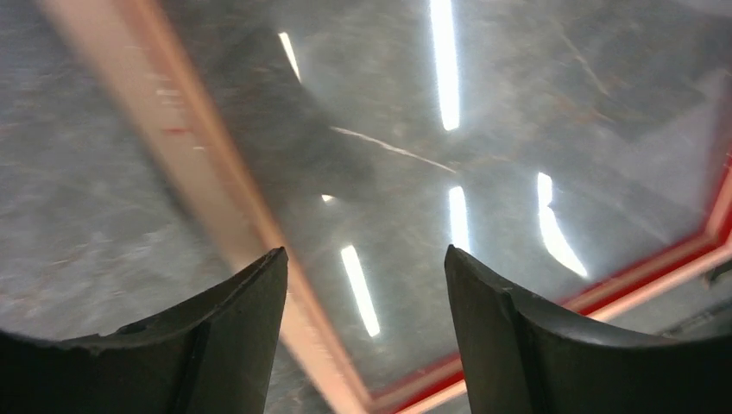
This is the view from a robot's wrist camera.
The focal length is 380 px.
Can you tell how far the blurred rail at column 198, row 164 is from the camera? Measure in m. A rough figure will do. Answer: 0.14 meters
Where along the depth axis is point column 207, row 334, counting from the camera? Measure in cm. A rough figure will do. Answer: 7 centimeters
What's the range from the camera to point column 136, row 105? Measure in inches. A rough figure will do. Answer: 5 inches
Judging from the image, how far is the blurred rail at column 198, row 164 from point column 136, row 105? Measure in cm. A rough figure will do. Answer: 3 centimeters
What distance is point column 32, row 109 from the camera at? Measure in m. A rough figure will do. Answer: 0.12 meters
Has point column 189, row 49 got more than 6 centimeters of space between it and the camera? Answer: yes
